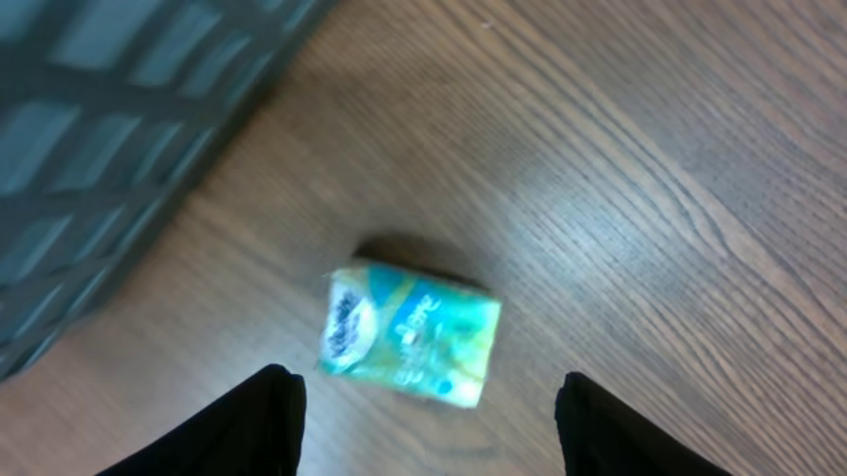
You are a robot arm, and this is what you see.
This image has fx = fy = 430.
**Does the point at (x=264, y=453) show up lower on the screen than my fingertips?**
Yes.

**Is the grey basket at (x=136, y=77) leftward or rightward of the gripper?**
The side of the gripper that the grey basket at (x=136, y=77) is on is the left.

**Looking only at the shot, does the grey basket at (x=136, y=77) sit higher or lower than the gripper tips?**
In the shot, the grey basket at (x=136, y=77) appears higher than the gripper tips.

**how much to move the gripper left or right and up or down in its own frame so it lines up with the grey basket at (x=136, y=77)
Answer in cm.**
The sideways and vertical offset from the gripper's axis to the grey basket at (x=136, y=77) is 7.5 cm to the left and 6.1 cm up.

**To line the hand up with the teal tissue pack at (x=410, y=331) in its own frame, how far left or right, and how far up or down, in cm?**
The in-plane displacement from the gripper axis to the teal tissue pack at (x=410, y=331) amounts to 0.6 cm to the left and 4.6 cm down.

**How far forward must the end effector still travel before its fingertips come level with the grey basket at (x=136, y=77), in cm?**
The remaining forward travel before the fingers are even with the grey basket at (x=136, y=77) is 4.8 cm.

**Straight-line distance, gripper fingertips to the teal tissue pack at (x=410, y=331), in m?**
From the fingertips, the distance to the teal tissue pack at (x=410, y=331) comes to 0.093 m.

